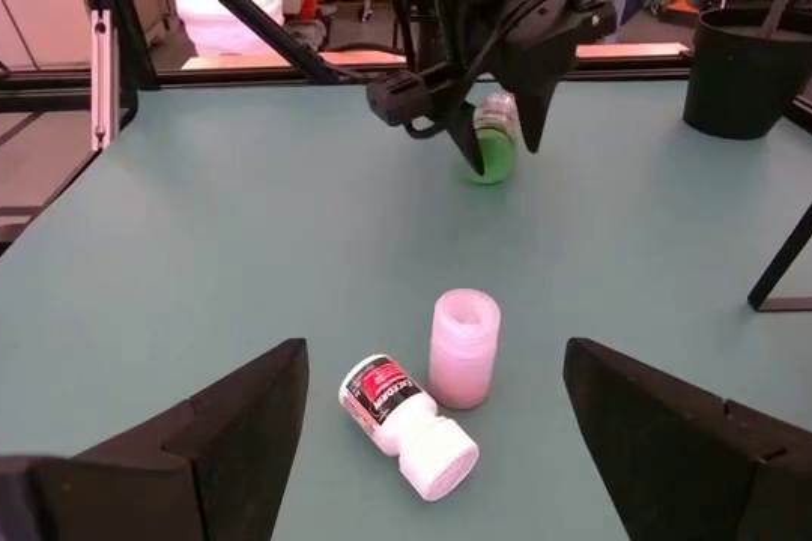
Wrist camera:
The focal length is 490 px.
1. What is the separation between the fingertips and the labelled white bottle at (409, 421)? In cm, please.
approx. 11.9 centimeters
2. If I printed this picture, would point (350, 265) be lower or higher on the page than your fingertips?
higher
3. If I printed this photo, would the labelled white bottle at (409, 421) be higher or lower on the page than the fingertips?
lower
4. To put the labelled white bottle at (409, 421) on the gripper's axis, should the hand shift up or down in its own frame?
down
